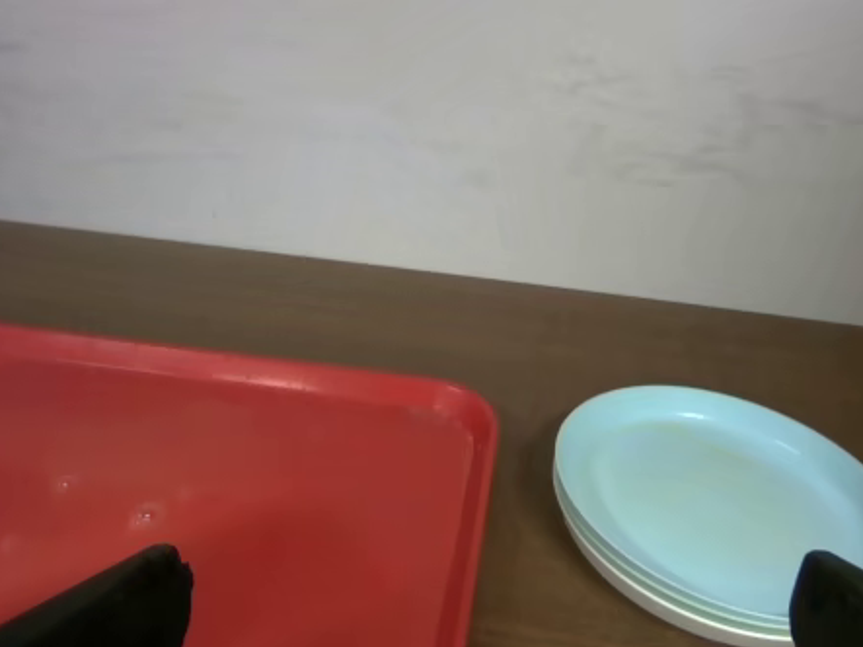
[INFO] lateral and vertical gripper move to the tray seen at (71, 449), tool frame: 24 centimeters left, 13 centimeters down
